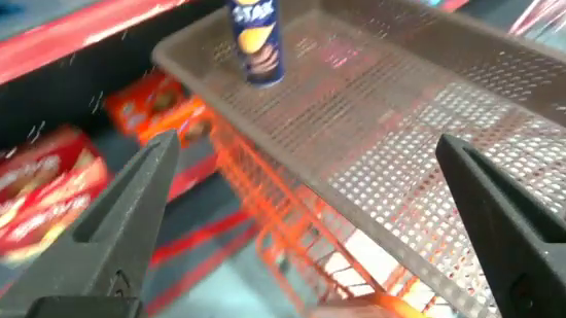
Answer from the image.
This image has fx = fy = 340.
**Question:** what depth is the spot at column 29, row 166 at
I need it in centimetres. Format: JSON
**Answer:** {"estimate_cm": 62.2}

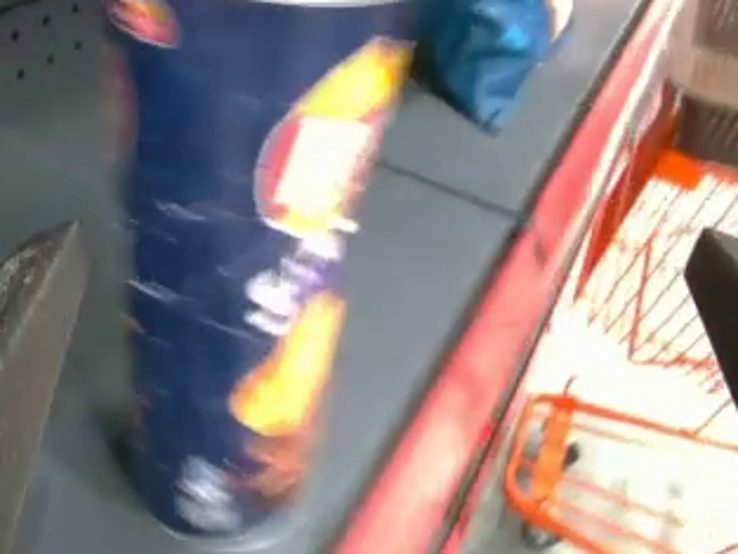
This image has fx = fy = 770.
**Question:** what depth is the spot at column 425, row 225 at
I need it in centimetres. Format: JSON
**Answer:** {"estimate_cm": 39.3}

